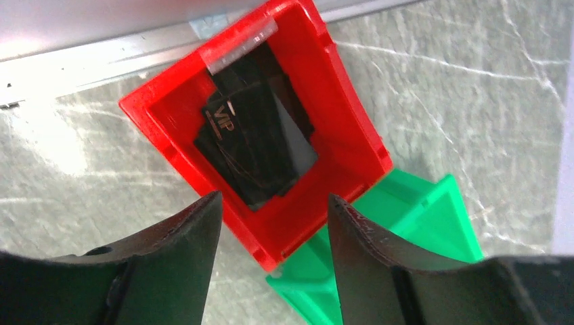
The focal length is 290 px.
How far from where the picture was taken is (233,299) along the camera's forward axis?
290 mm

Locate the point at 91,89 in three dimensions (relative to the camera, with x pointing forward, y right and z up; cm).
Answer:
(20.5, -13.8, 5.3)

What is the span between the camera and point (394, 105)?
0.990 ft

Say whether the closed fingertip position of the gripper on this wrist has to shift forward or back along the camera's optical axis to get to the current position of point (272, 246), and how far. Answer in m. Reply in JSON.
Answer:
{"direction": "forward", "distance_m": 0.089}

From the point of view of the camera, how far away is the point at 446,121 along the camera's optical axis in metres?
0.333

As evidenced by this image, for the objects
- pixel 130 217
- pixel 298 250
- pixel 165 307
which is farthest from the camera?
pixel 298 250

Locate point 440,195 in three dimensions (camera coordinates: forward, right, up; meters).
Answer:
(0.244, 0.129, -0.026)

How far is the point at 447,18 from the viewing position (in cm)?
29.8

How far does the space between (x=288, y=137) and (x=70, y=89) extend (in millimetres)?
166

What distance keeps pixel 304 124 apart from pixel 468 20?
21.8 centimetres

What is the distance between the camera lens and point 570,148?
1.409 ft

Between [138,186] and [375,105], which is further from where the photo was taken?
[375,105]

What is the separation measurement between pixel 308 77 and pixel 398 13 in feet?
0.439

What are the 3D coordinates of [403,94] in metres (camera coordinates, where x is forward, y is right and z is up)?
(0.302, 0.121, 0.073)

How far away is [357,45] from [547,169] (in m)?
0.380

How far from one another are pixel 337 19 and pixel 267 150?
132 mm

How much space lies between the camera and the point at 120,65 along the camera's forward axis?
21.9 cm

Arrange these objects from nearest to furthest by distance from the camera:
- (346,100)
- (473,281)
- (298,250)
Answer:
(473,281) → (346,100) → (298,250)

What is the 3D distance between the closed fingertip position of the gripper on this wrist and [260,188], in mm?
116

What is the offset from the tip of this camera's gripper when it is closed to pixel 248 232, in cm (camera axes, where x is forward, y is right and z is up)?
(3.9, -1.8, -2.6)

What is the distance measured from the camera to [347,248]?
99 millimetres

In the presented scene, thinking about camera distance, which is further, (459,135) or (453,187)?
(459,135)

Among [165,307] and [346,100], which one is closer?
[165,307]

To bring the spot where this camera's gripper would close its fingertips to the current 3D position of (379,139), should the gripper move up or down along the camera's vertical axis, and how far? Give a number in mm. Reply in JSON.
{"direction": "up", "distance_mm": 35}

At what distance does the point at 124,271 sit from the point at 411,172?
1.068 feet

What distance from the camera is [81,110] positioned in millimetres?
205

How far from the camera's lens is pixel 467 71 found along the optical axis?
1.068 ft
